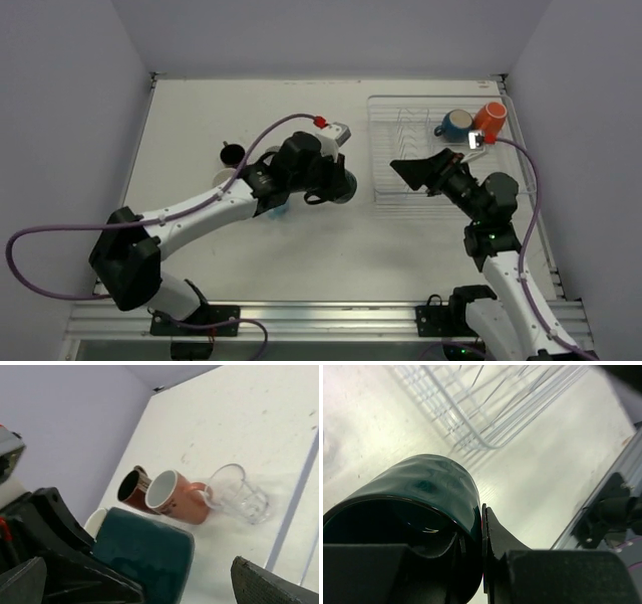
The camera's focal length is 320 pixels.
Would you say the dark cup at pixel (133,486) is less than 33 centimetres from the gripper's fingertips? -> nope
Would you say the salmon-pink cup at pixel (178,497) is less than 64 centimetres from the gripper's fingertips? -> yep
